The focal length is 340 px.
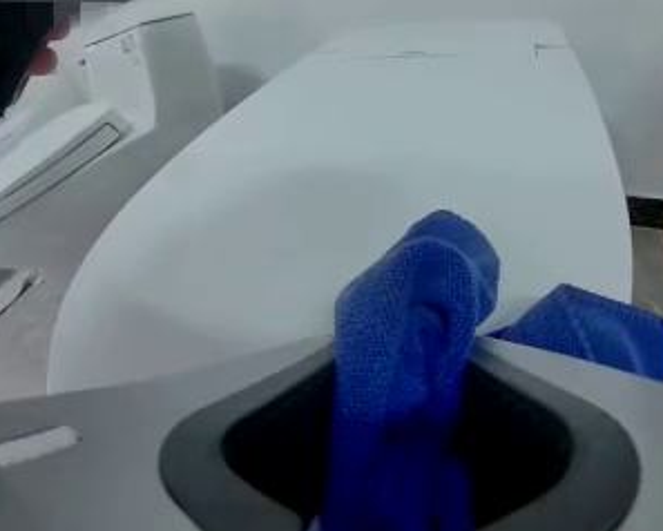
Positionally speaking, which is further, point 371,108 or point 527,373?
point 371,108

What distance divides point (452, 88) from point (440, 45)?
15.9 cm

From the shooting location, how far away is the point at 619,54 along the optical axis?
40.9 cm

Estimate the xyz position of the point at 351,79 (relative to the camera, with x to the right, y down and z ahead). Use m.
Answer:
(0.018, -0.220, 0.361)

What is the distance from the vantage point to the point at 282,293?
0.18 meters

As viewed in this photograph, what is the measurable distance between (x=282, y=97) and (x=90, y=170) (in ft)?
1.76

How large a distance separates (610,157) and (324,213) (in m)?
0.20

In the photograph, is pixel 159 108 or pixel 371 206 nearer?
pixel 371 206

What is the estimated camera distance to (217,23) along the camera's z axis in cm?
84.8

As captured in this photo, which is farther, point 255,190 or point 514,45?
point 514,45

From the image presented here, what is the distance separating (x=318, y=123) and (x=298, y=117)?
3.3cm

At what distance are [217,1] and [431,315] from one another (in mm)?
1103

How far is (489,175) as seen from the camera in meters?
0.20

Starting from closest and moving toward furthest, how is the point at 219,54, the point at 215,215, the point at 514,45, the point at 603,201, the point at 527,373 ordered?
the point at 527,373 < the point at 603,201 < the point at 215,215 < the point at 514,45 < the point at 219,54

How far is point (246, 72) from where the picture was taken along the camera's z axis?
0.93 m

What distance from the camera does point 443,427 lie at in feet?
0.30

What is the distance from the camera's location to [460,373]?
9.1 centimetres

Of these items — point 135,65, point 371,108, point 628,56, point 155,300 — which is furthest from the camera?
point 135,65

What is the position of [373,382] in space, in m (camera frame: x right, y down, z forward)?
(0.010, 0.030, 0.088)

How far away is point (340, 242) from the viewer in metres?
0.19

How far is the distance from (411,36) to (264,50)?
22.87 inches

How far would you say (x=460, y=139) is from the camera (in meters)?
0.23

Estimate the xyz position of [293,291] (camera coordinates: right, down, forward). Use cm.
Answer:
(-1.9, 1.3, 18.1)
